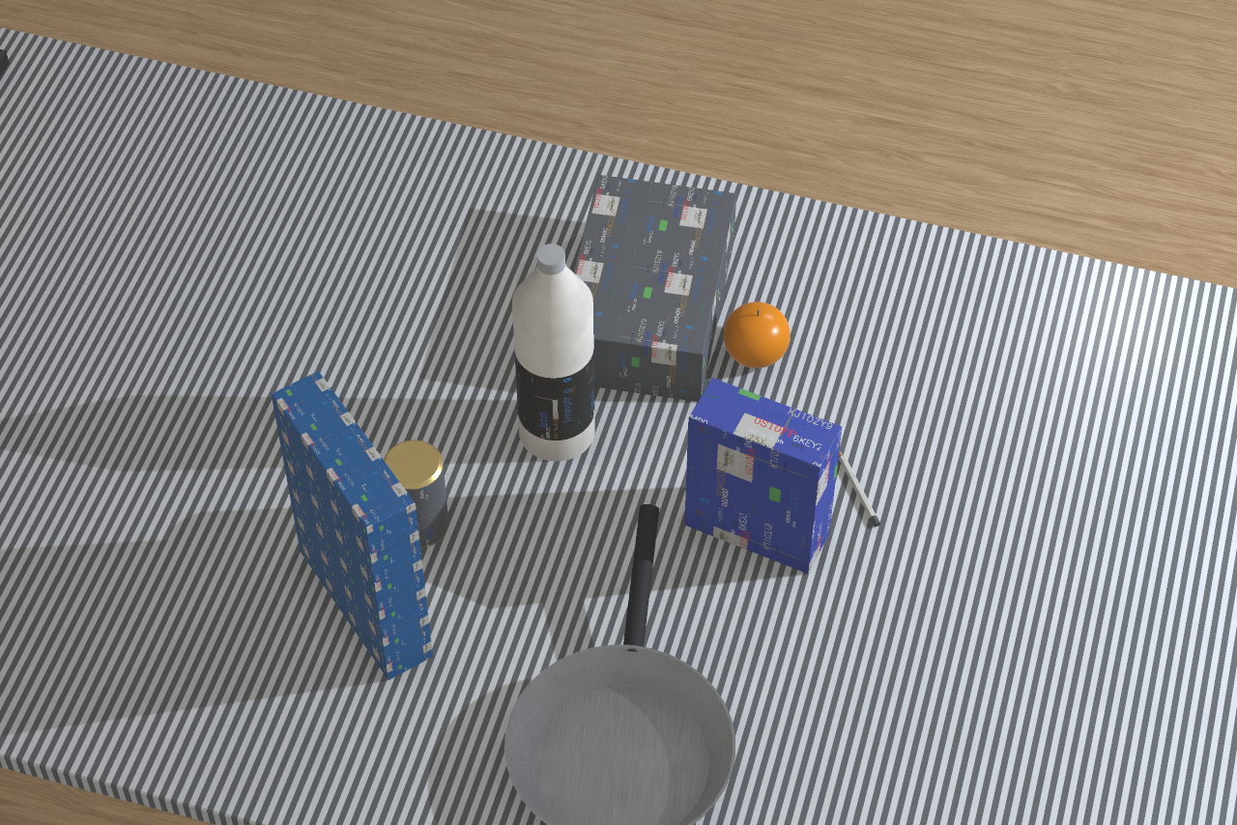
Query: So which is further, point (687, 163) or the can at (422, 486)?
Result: Point (687, 163), it's more distant.
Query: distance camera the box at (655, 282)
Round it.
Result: 2.9m, roughly.
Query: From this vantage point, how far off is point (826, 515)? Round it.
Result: The camera is 2.7m from point (826, 515).
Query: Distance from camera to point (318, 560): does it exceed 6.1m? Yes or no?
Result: No.
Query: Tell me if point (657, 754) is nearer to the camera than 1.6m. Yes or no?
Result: No.
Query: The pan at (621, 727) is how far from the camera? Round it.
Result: Estimated at 2.6m.
